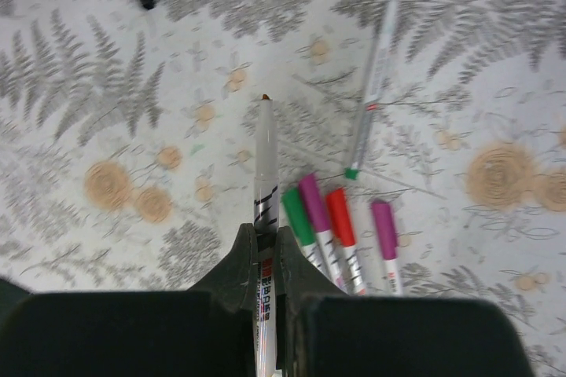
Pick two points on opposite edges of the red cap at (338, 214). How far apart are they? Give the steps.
Actual size ≈ 4.0 cm
Edge pixels: (333, 190), (346, 246)
Size in pixels = √((346 - 333)² + (246 - 190)²) = 57 px
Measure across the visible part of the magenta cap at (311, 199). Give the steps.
Actual size ≈ 4.0 cm
Edge pixels: (305, 177), (322, 231)
Size in pixels = √((322 - 305)² + (231 - 177)²) = 57 px
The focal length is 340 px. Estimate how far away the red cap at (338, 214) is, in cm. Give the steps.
Distance = focal length · actual size / size in pixels = 340 · 4.0 / 57 = 23.9 cm
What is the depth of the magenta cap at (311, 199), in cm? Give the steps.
Distance = focal length · actual size / size in pixels = 340 · 4.0 / 57 = 23.9 cm
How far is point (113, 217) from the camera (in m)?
0.271
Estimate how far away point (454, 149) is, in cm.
23.4
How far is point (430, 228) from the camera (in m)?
0.242
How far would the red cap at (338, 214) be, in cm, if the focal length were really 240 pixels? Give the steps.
Distance = focal length · actual size / size in pixels = 240 · 4.0 / 57 = 16.8 cm
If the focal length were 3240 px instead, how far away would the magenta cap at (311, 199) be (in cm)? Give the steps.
Distance = focal length · actual size / size in pixels = 3240 · 4.0 / 57 = 227.4 cm
